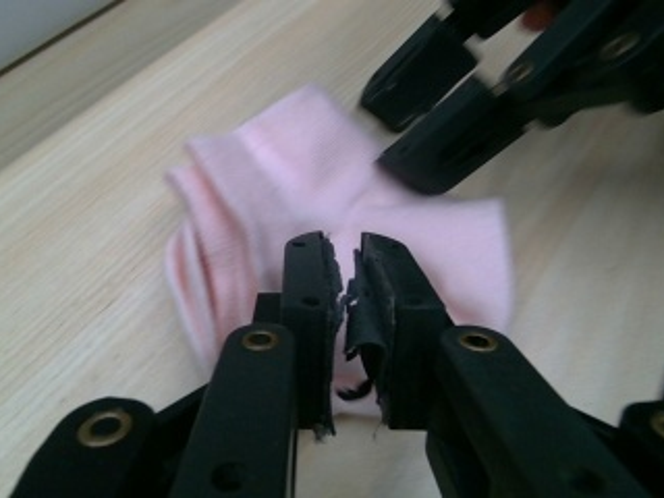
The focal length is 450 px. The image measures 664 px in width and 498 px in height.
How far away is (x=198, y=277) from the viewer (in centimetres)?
12.2

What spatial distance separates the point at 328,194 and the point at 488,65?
11.6 cm

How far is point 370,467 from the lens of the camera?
0.119 metres

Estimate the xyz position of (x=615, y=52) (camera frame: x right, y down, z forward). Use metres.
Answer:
(0.067, -0.047, 0.111)

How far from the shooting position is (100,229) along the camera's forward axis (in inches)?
5.74

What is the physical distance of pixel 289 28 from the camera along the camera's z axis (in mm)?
208

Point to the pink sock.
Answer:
(279, 177)

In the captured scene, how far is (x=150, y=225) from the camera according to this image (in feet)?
0.488

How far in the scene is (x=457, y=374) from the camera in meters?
0.061

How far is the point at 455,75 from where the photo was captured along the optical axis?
0.542 feet

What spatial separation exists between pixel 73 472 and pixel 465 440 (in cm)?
5.0

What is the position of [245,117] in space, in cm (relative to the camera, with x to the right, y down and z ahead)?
(-3.4, -5.2, 17.7)

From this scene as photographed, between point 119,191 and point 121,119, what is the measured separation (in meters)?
0.036

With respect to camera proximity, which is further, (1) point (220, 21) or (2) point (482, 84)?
(1) point (220, 21)

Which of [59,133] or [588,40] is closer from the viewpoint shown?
[588,40]

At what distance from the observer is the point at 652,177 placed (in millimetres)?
181

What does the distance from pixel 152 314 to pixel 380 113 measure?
0.355 feet

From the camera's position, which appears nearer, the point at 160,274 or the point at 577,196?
the point at 160,274
